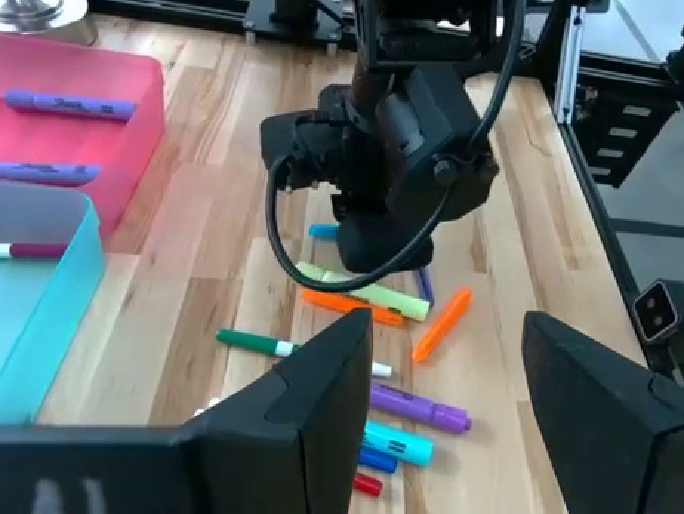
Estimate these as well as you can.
Q: If someone viewed this photo upside down, would the purple marker located at (391, 400) look lower than the green marker located at (418, 307) to them? Format: JSON
A: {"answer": "no"}
Q: If you crop this photo a little at a time from the bottom edge, which of the green marker located at (418, 307) or the purple marker located at (391, 400) gets cut off first? Format: JSON
A: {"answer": "the purple marker"}
